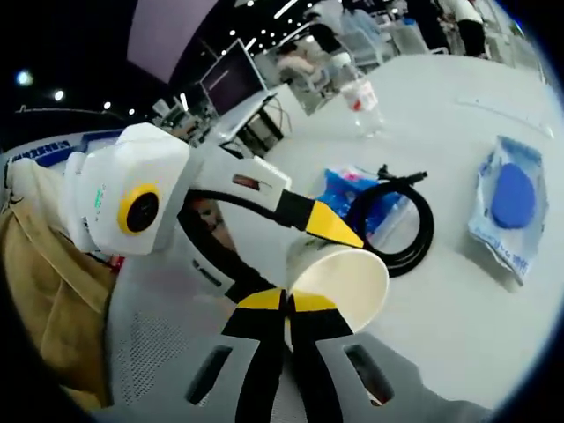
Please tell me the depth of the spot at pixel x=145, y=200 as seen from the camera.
~70 mm
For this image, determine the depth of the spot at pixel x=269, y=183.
~115 mm
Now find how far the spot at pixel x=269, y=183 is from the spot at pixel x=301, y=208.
~25 mm
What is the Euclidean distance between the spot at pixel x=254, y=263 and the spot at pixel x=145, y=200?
~249 mm
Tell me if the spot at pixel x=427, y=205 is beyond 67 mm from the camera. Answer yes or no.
yes
